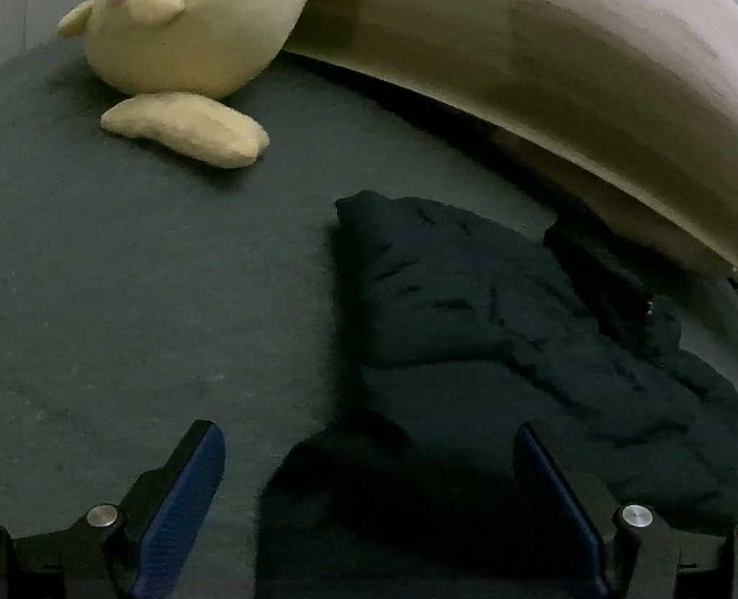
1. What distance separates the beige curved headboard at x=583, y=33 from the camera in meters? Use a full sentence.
The distance from the camera to the beige curved headboard at x=583, y=33 comes out to 0.353 m.
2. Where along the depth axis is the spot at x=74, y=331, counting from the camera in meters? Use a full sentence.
Measured from the camera, the spot at x=74, y=331 is 0.178 m away.
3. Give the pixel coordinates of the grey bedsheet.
x=10, y=319
